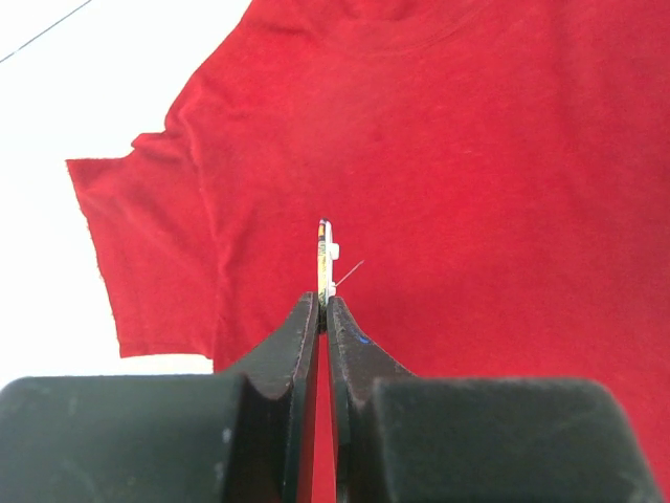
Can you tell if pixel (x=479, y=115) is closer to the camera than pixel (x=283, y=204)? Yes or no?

Yes

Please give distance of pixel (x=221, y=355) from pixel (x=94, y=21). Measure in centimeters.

That's roughly 34.0 cm.

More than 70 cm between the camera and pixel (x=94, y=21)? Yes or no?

No

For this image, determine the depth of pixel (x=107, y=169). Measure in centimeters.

Looks like 35.3 cm.

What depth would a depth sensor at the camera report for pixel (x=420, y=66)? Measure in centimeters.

Around 28.2 cm.

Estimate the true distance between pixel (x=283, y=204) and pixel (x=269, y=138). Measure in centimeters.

5.4 cm or so.

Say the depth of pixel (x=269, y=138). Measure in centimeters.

31.9 cm from the camera.

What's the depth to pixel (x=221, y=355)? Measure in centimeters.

Close to 32.3 cm.

